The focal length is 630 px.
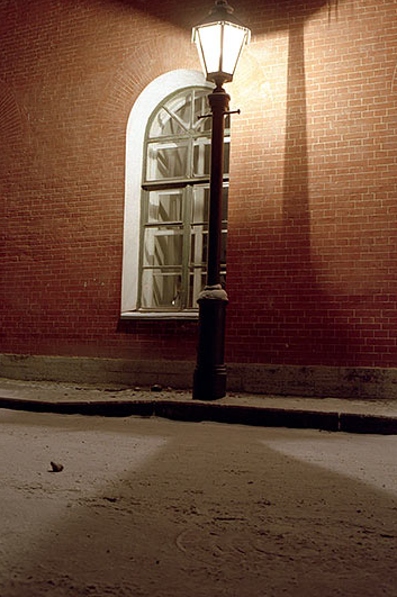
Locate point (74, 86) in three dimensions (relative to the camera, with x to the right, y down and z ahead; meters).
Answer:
(-1.66, -2.85, 8.48)

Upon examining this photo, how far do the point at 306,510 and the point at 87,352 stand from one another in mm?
5686

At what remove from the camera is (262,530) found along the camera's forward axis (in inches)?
95.0

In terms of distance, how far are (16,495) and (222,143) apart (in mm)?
4608

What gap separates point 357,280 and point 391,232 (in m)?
0.62

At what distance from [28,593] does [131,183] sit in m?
6.89

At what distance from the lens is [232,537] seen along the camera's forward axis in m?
2.31

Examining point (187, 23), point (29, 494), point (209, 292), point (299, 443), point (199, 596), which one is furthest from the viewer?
point (187, 23)

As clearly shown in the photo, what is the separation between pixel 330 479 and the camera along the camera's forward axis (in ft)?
10.9

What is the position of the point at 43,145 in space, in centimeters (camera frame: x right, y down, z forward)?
(-212, -209, 864)

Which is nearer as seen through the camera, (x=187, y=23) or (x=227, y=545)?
(x=227, y=545)

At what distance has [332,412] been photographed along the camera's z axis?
17.4 feet

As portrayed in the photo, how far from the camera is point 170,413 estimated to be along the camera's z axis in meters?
5.81

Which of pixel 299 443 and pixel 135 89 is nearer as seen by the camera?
pixel 299 443

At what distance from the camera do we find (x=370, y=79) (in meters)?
6.85

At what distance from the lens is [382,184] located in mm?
6712

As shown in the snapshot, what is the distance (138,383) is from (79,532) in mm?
5328

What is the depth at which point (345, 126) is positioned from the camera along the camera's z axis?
272 inches

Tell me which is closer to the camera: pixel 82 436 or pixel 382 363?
pixel 82 436

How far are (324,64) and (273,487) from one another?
538 cm

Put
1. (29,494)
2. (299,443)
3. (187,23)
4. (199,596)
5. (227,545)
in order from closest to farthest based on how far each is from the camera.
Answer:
1. (199,596)
2. (227,545)
3. (29,494)
4. (299,443)
5. (187,23)

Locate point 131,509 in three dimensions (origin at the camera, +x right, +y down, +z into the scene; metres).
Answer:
(-0.28, 0.89, 2.65)

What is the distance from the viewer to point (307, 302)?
22.8 feet
